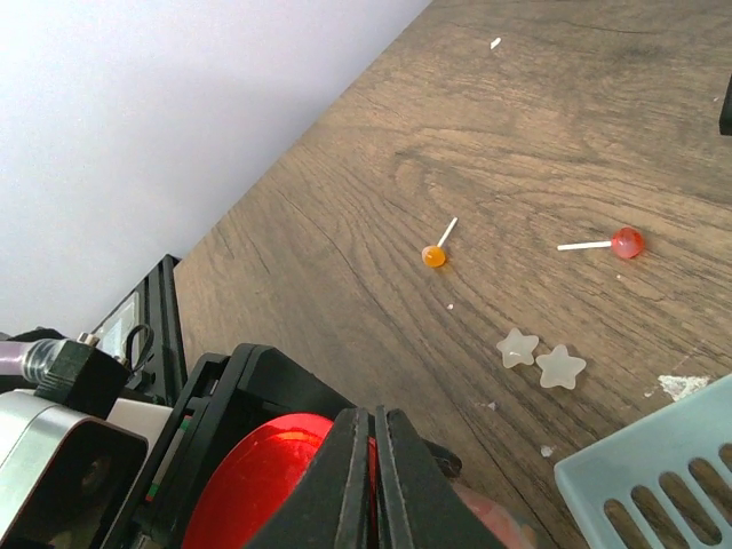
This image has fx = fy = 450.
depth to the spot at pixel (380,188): 391 mm.
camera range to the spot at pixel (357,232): 375 mm.
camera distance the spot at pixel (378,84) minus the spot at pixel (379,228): 155 mm.
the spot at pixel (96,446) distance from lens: 112 mm.
